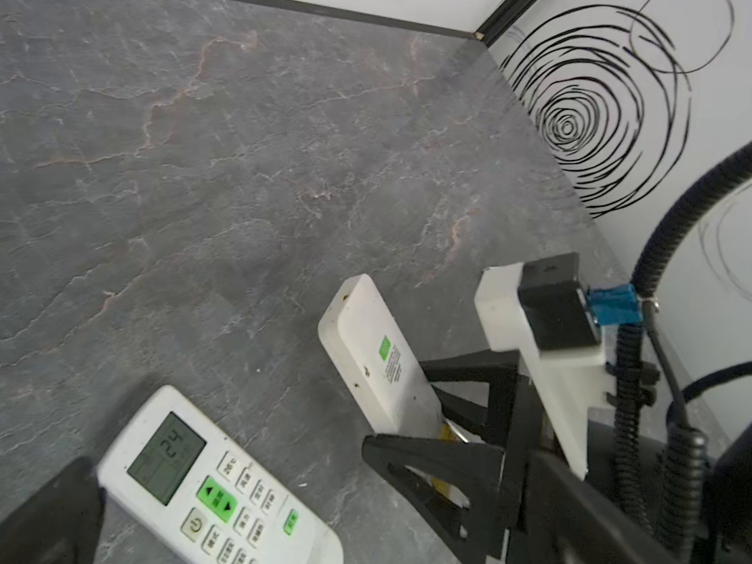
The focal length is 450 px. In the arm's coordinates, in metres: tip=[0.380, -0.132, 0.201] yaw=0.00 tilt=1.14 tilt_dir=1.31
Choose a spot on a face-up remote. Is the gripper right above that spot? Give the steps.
Face-up remote: pixel (175, 469)
Spot straight below the gripper: (121, 527)
Gap right in the image ≈ 0.019 m
Gap up in the image ≈ 0.024 m
Image right, in the arm's axes = (cos(yaw), sin(yaw)) = (cos(0.00), sin(0.00)) = (1.000, 0.000)
Image up, in the arm's axes = (-sin(yaw), cos(yaw)) = (0.000, 1.000)
Move = gap right · image right + gap up · image up = 0.019 · (1.000, 0.000) + 0.024 · (0.000, 1.000) = (0.019, 0.024) m
Goal = tip + move = (0.380, -0.132) + (0.019, 0.024) = (0.399, -0.108) m
Distance to move = √(0.019² + 0.024²) = 0.031 m
Lined up (within 0.02 m)? 0.031 ≥ 0.02, so no
